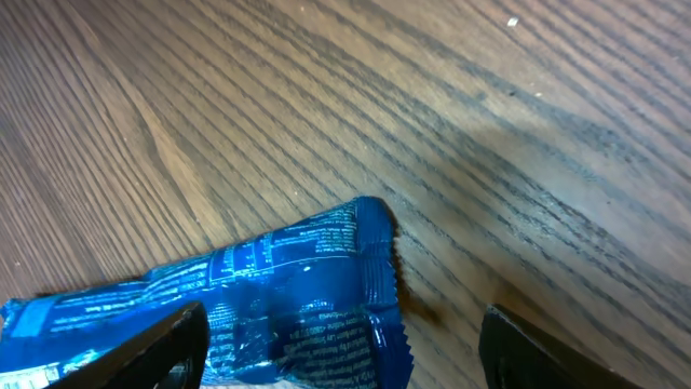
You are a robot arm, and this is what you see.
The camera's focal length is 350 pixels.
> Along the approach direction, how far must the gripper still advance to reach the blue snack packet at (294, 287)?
13 millimetres
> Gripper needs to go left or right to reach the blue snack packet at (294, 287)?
left
